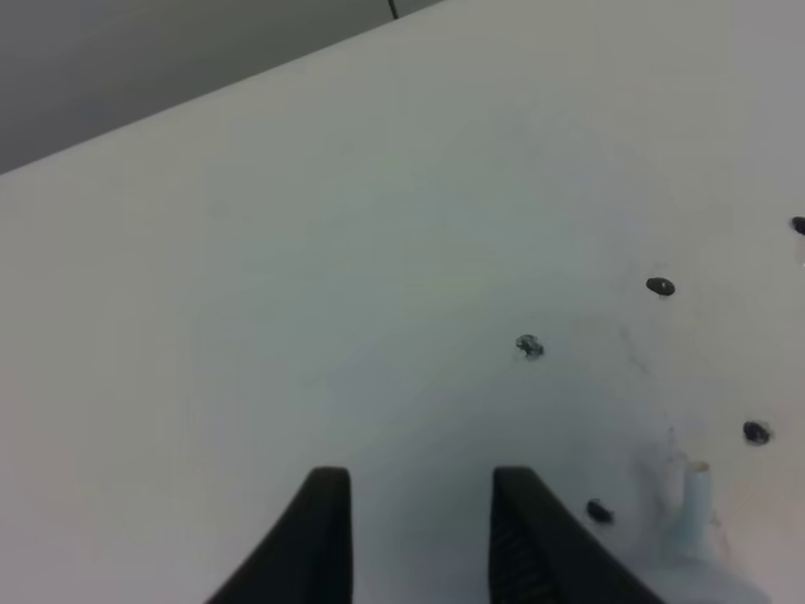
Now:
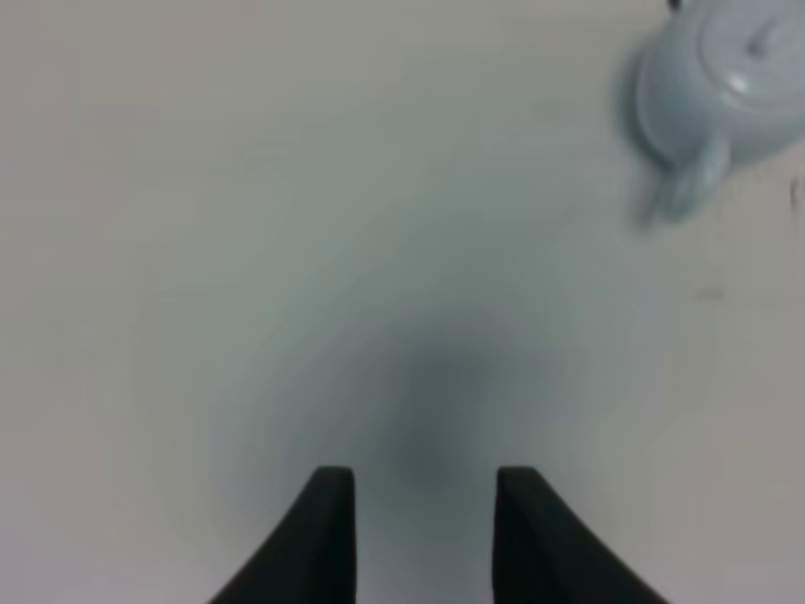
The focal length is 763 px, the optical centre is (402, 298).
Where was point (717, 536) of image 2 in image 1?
out of view
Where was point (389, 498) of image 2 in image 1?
out of view
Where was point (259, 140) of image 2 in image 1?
out of view
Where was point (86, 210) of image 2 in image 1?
out of view
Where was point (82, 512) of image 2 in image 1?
out of view
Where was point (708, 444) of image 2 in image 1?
out of view
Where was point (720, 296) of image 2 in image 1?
out of view
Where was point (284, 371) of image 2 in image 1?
out of view
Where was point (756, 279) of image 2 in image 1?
out of view
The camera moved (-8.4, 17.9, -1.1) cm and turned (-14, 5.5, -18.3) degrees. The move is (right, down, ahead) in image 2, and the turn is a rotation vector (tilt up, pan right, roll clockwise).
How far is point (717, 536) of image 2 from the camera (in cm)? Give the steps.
Same point in image 1: out of view, so can't triangulate
Depth by eye ≈ 30.4 cm
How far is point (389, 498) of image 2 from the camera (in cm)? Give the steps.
Same point in image 1: out of view, so can't triangulate
Depth by eye ≈ 31.0 cm
